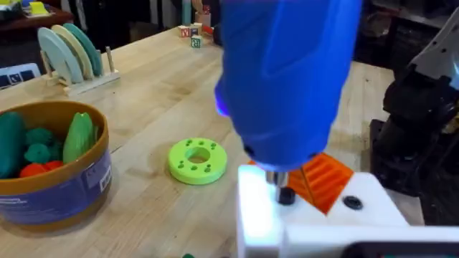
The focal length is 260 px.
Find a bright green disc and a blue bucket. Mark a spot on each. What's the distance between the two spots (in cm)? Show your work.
Bright green disc: pixel (197, 159), depth ≈ 40.5 cm
Blue bucket: pixel (50, 178), depth ≈ 23.8 cm
Gap across the image ≈ 11.5 cm
Depth gap = 40.5 - 23.8 = 16.7 cm
Total distance = √(gap across the image² + depth gap²) = √(11.5² + 16.7²) = 20.3 cm
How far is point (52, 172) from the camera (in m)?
0.24
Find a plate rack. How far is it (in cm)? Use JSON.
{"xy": [92, 84], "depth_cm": 55.2}
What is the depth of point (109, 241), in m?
0.29
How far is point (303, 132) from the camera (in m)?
0.11
